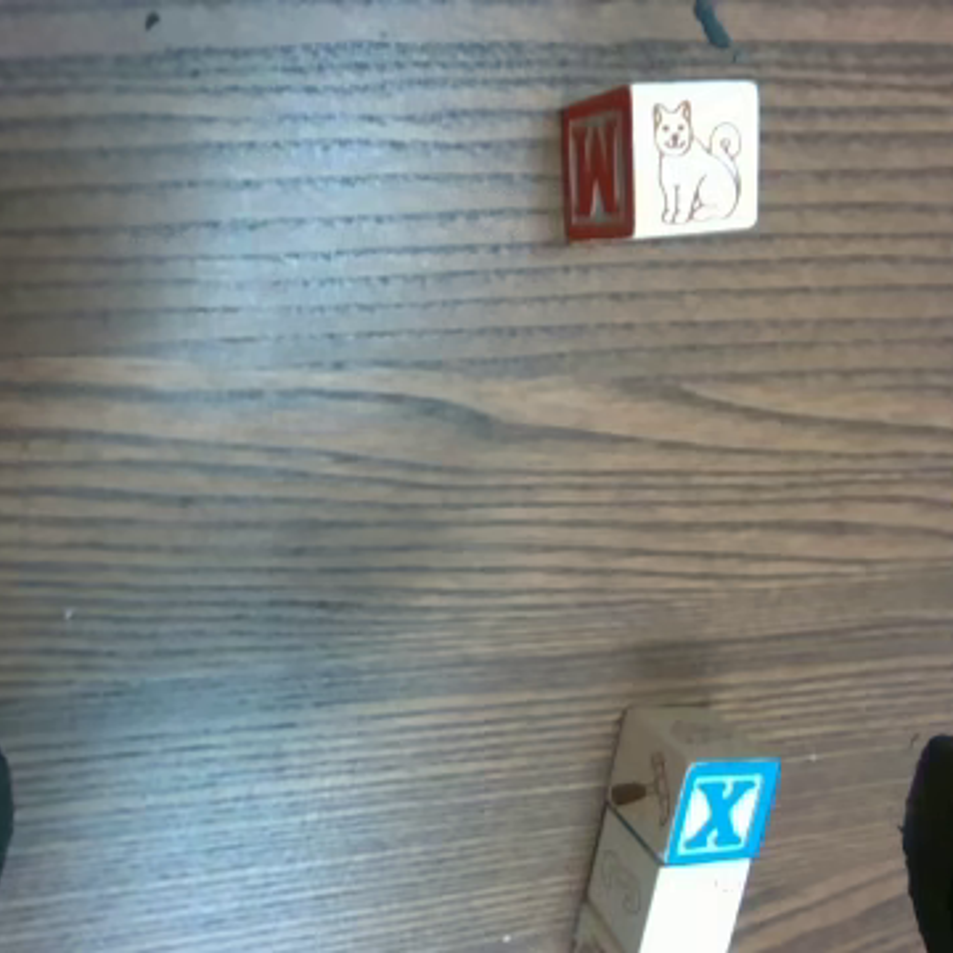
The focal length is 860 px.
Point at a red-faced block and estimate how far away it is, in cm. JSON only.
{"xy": [596, 173], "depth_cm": 18.4}
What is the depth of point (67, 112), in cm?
16.2
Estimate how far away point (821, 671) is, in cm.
26.3
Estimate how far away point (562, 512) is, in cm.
21.9
